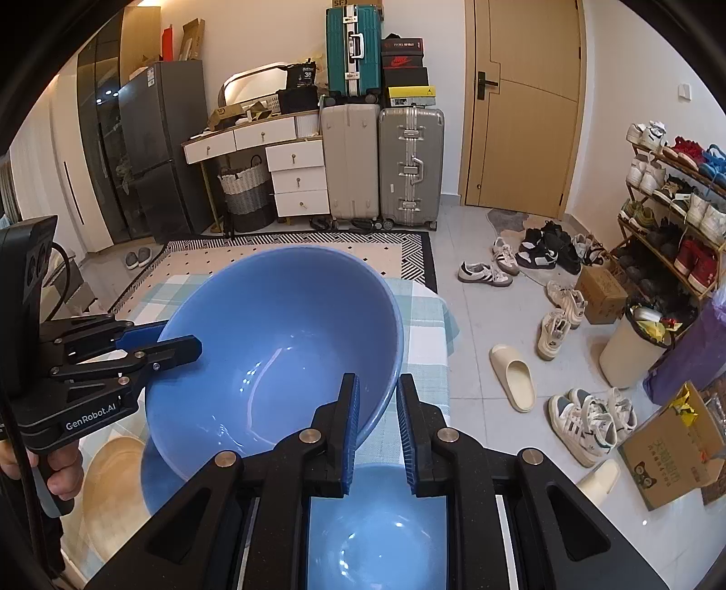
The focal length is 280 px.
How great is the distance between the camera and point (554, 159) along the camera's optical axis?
2.037 metres

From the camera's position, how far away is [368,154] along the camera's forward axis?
163.5cm

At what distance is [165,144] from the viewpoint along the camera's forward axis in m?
1.439

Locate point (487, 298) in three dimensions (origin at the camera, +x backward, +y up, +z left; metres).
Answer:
(-1.355, 0.077, -0.569)

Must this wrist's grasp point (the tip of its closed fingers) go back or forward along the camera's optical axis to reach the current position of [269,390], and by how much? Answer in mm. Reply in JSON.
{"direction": "forward", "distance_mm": 73}

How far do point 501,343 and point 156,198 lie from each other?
9.431ft

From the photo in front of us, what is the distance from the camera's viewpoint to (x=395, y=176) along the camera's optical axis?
172.4 cm

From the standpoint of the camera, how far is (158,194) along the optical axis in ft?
5.724

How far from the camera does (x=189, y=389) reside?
162 mm

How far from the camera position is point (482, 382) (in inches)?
39.02

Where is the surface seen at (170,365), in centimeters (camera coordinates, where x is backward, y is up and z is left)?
(-14.1, -3.3, 13.3)

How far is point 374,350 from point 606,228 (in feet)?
8.519

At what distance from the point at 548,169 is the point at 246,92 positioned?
2.892 m

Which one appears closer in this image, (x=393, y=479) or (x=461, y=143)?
(x=393, y=479)

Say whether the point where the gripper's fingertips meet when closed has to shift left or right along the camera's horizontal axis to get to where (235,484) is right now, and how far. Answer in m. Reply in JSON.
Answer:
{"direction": "left", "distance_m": 0.040}

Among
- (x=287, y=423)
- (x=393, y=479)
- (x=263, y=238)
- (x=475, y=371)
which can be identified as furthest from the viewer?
(x=263, y=238)

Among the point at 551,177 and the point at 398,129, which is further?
the point at 551,177

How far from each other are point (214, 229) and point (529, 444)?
2687 millimetres

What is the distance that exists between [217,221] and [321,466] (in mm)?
2582

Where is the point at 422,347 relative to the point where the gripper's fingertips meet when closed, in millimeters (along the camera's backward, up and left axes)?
(-331, -21, -75)

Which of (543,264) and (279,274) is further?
(543,264)

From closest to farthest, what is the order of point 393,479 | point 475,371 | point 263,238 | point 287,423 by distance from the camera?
1. point 287,423
2. point 393,479
3. point 475,371
4. point 263,238

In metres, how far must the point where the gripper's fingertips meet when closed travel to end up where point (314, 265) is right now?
0.116

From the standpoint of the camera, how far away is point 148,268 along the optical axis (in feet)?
5.729

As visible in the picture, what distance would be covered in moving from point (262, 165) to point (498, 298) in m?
1.920

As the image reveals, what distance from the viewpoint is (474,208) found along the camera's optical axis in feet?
7.674

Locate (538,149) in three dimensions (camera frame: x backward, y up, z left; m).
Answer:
(-2.010, 1.585, -1.564)
